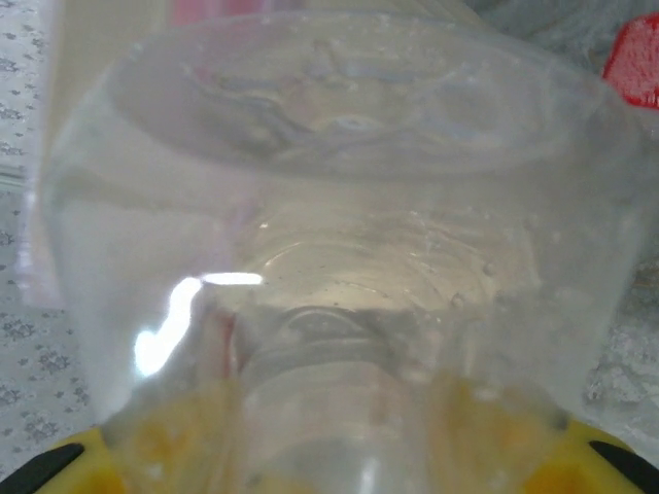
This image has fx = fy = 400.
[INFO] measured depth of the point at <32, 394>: 713 millimetres.
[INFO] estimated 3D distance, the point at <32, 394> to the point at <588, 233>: 880 millimetres.
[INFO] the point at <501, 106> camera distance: 271 millimetres.
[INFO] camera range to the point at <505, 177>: 264 millimetres.
